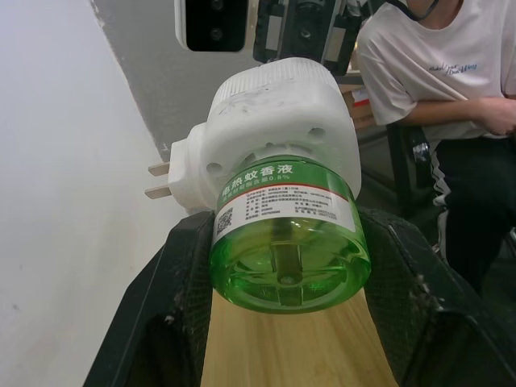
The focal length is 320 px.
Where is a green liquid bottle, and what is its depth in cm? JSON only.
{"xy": [289, 250], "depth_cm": 7.3}
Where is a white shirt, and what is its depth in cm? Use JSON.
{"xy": [411, 64], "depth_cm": 88.4}
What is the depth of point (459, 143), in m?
0.952
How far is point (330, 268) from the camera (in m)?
0.078
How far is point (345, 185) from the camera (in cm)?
8.7
